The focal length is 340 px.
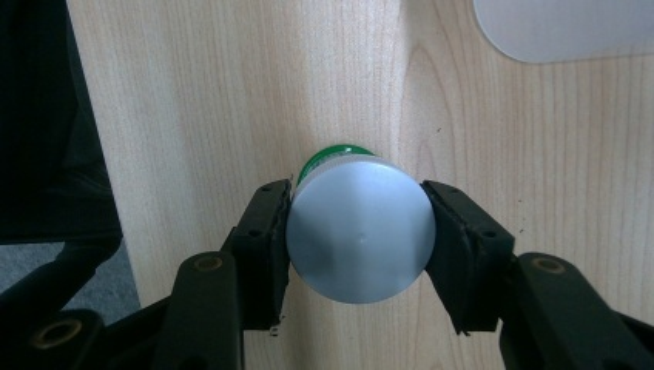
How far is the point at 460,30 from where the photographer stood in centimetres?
13.3

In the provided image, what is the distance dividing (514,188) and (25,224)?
1.268 feet

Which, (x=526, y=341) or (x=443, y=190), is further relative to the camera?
(x=443, y=190)

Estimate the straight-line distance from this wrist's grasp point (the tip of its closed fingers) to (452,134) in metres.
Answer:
0.060

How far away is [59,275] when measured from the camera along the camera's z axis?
33.9cm

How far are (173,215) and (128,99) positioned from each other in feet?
0.166

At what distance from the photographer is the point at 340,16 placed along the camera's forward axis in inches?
5.16

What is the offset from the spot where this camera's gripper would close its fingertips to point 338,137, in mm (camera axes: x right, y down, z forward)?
(-4, -26, 28)

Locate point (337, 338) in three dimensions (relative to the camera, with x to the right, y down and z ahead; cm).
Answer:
(0.5, 7.2, 15.7)

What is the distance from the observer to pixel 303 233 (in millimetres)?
80

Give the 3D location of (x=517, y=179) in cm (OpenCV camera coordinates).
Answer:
(8.4, -0.2, 14.6)

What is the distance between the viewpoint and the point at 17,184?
24.8cm

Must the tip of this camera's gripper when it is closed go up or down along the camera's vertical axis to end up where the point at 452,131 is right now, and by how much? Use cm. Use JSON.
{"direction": "up", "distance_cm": 2.9}

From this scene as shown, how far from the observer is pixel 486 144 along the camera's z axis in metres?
0.143

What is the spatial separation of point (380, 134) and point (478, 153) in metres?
0.044

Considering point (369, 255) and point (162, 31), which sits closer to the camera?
point (369, 255)

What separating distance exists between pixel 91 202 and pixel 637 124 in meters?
0.370

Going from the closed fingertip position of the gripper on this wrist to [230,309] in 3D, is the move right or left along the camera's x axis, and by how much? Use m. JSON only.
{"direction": "left", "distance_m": 0.025}

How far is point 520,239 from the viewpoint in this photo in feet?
0.497

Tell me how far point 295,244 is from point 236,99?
79mm

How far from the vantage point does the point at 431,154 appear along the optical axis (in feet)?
0.469

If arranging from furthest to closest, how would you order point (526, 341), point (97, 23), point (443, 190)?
1. point (97, 23)
2. point (443, 190)
3. point (526, 341)

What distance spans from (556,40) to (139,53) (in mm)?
167

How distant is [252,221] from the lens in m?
0.077

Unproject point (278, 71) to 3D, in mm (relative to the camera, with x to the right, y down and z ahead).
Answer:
(-19, -45, 134)

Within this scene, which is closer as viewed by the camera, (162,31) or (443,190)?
(443,190)

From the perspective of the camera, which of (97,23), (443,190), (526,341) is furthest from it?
(97,23)
